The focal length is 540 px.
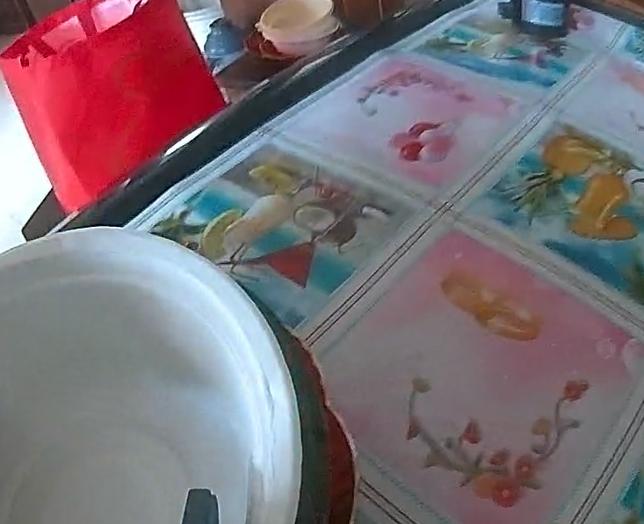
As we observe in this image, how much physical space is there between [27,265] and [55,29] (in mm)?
682

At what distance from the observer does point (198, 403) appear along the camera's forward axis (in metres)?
0.152

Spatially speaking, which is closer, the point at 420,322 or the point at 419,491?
the point at 419,491

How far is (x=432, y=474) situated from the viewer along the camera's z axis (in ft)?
0.653

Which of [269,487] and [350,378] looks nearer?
[269,487]

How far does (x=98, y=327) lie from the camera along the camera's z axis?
6.33 inches

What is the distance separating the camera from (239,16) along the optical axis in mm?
1589

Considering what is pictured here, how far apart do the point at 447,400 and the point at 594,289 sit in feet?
0.336

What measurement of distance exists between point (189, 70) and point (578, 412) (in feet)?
1.999

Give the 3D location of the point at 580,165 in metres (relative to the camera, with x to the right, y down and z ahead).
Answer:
(0.166, -0.067, 0.318)

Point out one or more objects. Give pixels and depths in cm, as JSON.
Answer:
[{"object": "large white plate", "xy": [75, 475], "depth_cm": 15.5}, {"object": "table", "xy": [558, 316], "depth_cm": 24.4}]

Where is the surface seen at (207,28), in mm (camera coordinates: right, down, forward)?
(-338, -770, 1621)

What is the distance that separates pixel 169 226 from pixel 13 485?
192 millimetres

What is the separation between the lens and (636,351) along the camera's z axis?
225 mm

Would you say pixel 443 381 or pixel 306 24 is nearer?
pixel 443 381

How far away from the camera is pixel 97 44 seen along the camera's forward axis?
526 mm

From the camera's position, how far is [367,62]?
428 millimetres

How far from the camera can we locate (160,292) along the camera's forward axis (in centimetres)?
15.1
